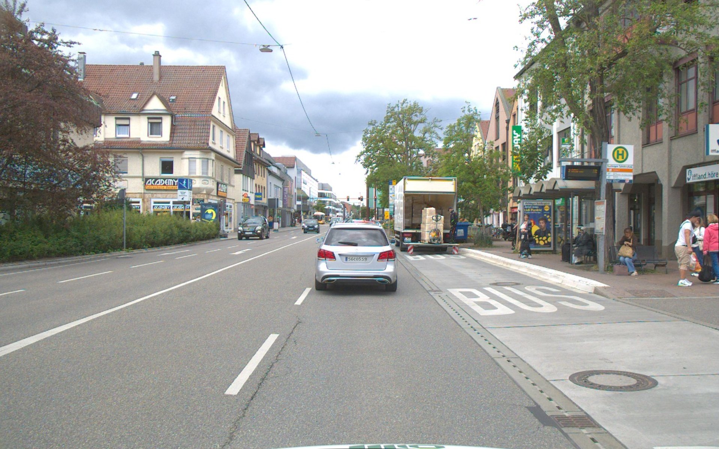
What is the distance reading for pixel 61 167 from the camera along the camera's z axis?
2308 cm

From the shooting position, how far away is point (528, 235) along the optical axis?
22240 millimetres

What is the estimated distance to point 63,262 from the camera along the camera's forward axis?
22.1 meters

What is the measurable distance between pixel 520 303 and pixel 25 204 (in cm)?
1860

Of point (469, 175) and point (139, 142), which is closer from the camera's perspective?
point (469, 175)

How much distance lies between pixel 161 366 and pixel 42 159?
19.7m

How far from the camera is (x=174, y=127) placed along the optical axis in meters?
52.7

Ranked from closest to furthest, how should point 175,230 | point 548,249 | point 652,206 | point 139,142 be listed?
point 548,249 < point 652,206 < point 175,230 < point 139,142

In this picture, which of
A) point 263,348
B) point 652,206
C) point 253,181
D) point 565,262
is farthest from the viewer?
point 253,181

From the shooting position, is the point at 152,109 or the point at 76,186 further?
the point at 152,109

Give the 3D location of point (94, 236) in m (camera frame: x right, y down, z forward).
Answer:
(-11.60, 0.63, 25.92)

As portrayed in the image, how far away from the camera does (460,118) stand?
114 feet

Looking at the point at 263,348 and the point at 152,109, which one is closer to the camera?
the point at 263,348

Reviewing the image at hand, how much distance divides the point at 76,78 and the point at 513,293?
17.0 metres

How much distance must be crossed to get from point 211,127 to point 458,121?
84.4 ft

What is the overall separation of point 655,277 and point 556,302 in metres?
5.56

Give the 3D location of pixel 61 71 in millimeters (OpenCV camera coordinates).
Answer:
(-9723, -4556, 19358)

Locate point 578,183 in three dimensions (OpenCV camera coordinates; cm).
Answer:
(695, -118, 1974)

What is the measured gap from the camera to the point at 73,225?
2697cm

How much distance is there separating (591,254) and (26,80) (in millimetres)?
20428

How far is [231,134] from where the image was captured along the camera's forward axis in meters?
62.3

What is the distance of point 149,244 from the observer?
30497 millimetres

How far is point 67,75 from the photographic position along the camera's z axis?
67.7 feet
